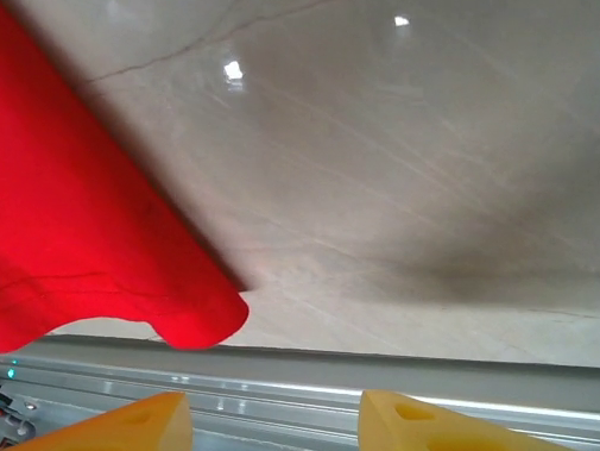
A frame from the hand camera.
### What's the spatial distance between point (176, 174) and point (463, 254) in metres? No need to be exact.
Approx. 0.05 meters.

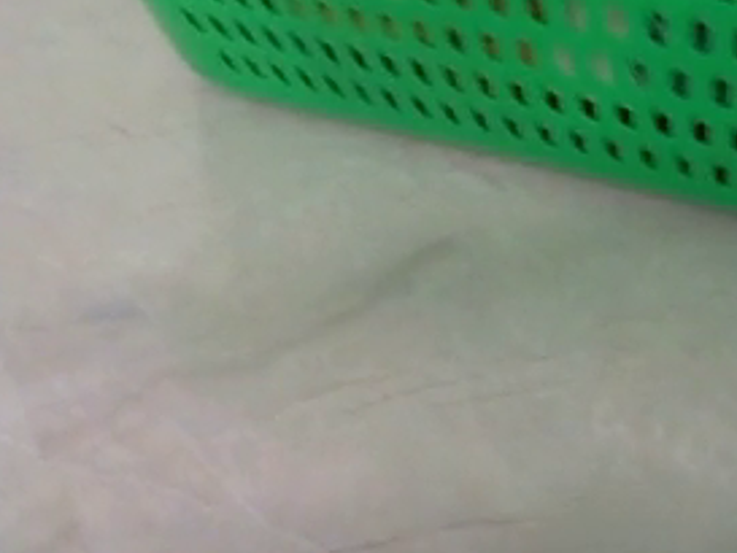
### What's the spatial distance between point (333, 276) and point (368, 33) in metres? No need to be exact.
Approx. 0.05 meters.

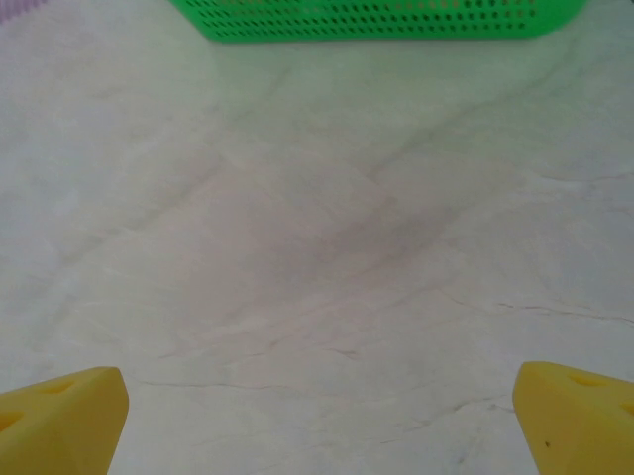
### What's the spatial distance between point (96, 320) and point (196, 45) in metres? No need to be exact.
Approx. 0.26 meters.

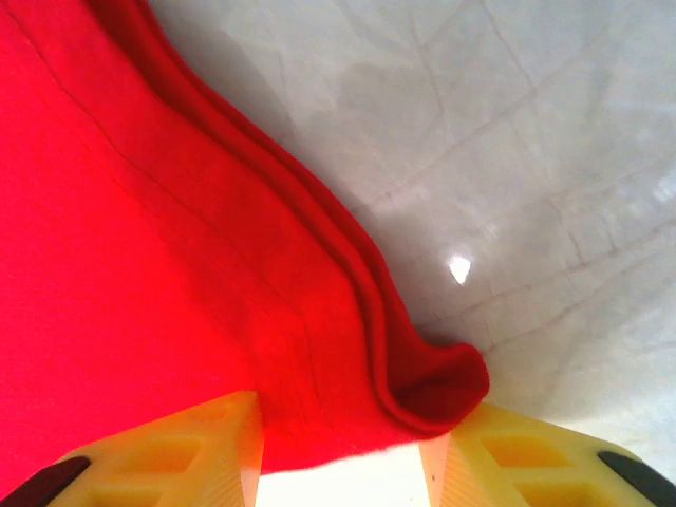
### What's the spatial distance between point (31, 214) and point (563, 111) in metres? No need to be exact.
Approx. 0.09 meters.

